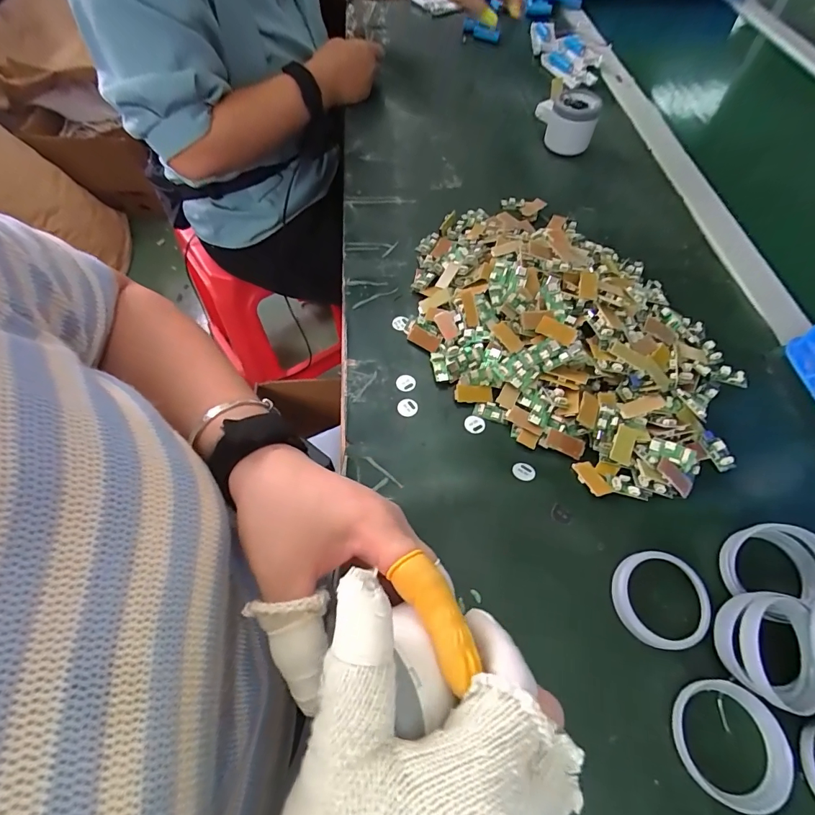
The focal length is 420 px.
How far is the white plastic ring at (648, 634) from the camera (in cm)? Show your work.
Opposite edges: (612, 601), (710, 601)
Physical span ≈ 6.5 cm
Apparent span = 710 − 612 = 98 px
Distance from the camera = focal length × physical span ÷ apparent span = 420 × 6.5 ÷ 98 = 27.9 cm
